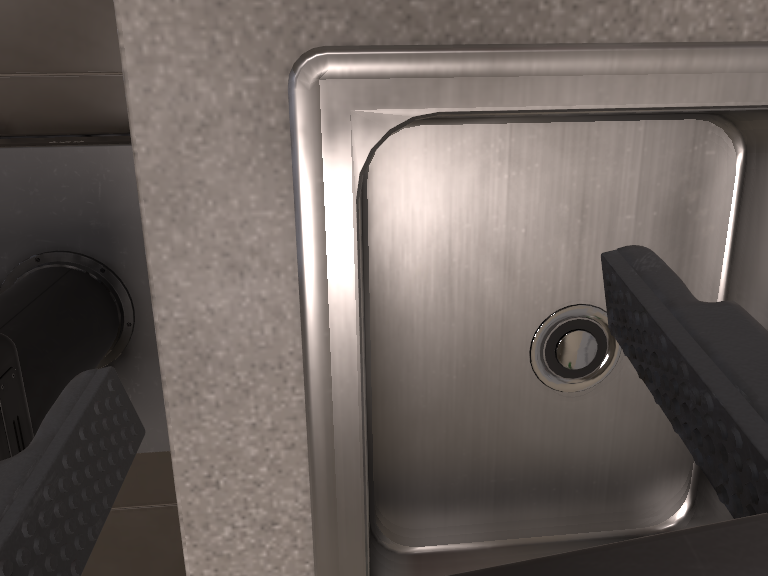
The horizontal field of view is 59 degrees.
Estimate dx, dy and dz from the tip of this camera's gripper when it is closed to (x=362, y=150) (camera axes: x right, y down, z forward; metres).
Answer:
(-0.007, -0.094, 0.243)

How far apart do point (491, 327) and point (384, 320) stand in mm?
101

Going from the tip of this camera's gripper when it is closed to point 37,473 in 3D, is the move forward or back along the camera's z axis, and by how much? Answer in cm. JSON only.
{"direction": "back", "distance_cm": 3.2}

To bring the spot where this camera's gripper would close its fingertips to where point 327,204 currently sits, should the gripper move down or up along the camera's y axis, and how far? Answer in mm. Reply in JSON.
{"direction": "up", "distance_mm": 63}

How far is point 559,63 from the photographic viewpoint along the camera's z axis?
0.392 metres

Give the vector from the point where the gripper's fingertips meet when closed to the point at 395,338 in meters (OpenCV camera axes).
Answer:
(0.016, 0.033, 0.468)

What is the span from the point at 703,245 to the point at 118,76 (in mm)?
1028

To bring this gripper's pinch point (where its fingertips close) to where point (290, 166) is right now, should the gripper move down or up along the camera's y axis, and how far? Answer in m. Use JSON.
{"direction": "up", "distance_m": 0.085}

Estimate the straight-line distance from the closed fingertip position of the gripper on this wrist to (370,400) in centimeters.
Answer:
49.3

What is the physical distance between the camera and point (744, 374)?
0.324 ft

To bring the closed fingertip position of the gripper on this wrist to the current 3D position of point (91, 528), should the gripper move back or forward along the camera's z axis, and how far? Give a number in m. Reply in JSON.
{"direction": "back", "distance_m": 0.024}

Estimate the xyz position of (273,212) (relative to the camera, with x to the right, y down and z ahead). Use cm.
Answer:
(-6.6, -4.5, 40.4)

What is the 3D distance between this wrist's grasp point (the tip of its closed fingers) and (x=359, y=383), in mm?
293

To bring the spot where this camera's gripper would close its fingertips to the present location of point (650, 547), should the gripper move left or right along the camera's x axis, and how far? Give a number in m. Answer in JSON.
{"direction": "right", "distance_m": 0.030}

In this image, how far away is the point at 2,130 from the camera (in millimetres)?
1218

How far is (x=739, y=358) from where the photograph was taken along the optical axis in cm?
10.2

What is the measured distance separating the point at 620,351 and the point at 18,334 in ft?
2.134

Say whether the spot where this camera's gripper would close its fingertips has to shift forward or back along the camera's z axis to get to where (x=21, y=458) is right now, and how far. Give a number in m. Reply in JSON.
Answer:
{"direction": "back", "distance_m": 0.028}

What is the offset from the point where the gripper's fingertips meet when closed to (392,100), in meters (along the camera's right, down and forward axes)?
(0.010, -0.122, 0.236)

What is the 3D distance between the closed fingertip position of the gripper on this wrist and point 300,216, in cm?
25.9
